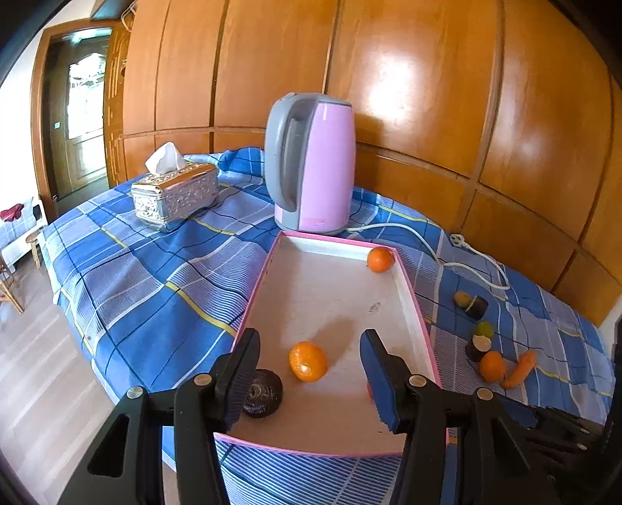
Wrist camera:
pixel (380,184) camera distance: 52.5 centimeters
pixel (296,79) distance from viewpoint: 45.7 centimeters
depth offset pixel (446,234) relative to pixel (184,295): 22.2 centimeters
